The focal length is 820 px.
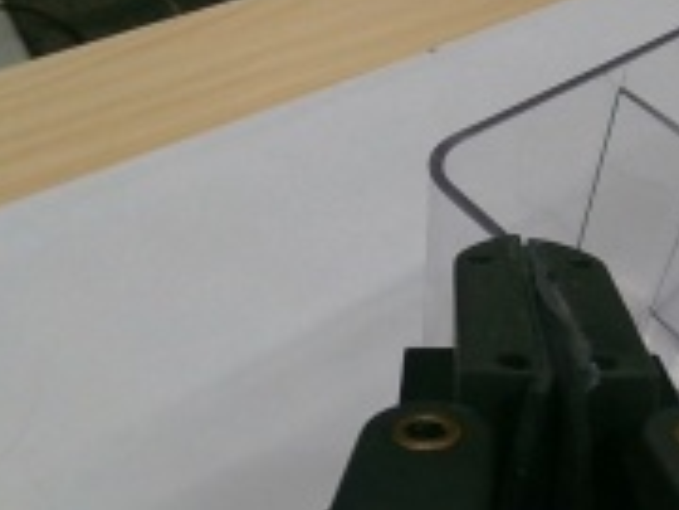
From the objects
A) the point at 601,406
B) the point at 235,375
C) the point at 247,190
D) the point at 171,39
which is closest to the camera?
the point at 601,406

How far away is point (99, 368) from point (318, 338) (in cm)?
5.6

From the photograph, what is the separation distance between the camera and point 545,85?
0.956 feet

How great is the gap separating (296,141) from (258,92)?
0.188 feet

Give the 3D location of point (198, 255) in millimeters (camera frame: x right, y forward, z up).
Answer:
(-40, 245, 0)

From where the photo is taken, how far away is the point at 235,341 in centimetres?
22.4

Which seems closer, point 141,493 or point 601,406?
point 601,406

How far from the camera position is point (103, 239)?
25.1 cm

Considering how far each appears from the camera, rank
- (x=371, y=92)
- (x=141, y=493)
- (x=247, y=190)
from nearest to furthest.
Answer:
(x=141, y=493), (x=247, y=190), (x=371, y=92)

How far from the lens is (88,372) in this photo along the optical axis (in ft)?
0.724

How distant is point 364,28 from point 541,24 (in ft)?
0.251

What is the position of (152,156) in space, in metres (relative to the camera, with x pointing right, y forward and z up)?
(-0.058, 0.274, 0.031)

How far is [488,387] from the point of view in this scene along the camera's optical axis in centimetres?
8.1

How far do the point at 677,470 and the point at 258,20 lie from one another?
1.050ft

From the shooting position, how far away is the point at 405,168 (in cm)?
26.5

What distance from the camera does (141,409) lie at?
0.212m

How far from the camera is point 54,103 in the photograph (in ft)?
1.069

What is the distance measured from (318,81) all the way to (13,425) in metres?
0.175

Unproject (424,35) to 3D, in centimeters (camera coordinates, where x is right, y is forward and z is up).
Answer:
(3.6, 34.6, 9.1)

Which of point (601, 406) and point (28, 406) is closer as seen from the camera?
point (601, 406)

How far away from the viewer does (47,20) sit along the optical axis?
1.497m

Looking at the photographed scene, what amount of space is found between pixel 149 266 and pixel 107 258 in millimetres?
13

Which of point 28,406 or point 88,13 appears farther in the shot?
point 88,13
